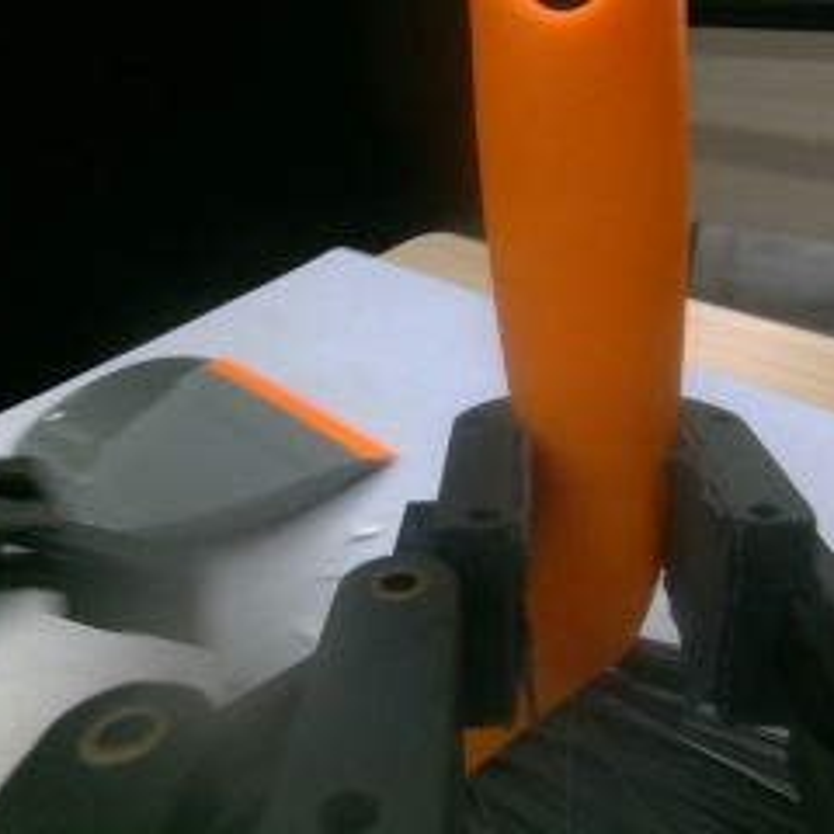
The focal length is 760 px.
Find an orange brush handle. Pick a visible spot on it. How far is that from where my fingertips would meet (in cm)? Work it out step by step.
Where the fingertips would meet: pixel (583, 459), depth ≈ 11.2 cm
Orange brush handle: pixel (578, 71), depth ≈ 7.7 cm
Forward = object depth − fingertip depth = 7.7 − 11.2 = -3.5 cm
Right of the fingertips ≈ -0.3 cm
Down from the fingertips ≈ -4.2 cm
Distance = √(forward² + right² + down²) = √((-3.5)² + (-0.3)² + (-4.2)²) = 5.5 cm
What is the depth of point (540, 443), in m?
0.094
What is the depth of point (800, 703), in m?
0.075
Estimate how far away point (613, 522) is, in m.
0.096
